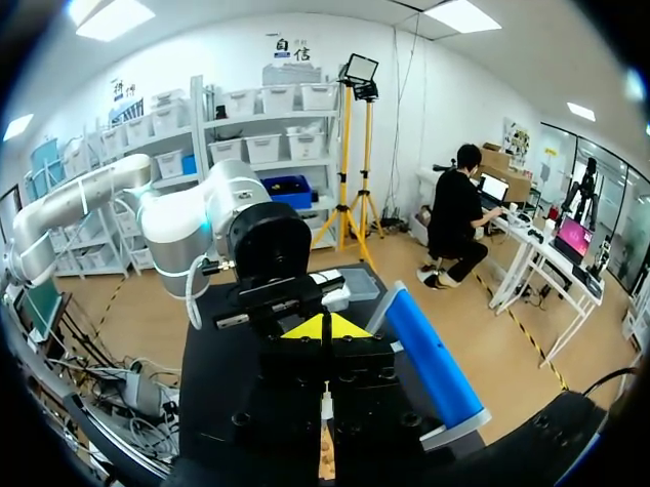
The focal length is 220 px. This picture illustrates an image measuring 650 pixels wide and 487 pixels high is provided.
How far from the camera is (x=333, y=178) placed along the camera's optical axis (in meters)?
2.199

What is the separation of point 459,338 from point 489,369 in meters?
0.366

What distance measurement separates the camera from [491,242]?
236.6cm

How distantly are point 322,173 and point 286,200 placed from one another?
74.6cm

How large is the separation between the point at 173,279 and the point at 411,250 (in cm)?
236.9

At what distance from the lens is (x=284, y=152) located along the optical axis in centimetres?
186.1

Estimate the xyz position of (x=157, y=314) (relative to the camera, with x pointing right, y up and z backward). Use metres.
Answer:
(-1.505, -0.645, -1.436)

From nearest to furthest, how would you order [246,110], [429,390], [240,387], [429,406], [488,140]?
[429,390]
[429,406]
[240,387]
[246,110]
[488,140]

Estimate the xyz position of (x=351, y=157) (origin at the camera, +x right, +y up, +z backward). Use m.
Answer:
(0.288, 0.954, -2.259)

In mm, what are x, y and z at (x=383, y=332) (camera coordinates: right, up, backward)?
(172, -262, -581)

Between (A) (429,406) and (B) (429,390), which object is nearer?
(B) (429,390)

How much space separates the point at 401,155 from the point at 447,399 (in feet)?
8.719

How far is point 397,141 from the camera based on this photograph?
7.517 ft

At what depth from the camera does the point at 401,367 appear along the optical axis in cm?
47.7

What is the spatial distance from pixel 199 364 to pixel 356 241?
7.011ft

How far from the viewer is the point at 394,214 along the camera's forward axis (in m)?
2.811

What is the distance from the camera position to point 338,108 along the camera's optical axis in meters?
1.502

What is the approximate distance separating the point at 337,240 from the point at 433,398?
1.964 m

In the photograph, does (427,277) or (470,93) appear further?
(470,93)

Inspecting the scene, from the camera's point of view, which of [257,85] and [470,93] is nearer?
[257,85]

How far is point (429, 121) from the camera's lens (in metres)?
2.221

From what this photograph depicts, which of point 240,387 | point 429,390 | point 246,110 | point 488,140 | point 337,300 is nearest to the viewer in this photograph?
point 429,390

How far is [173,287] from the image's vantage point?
0.283 metres
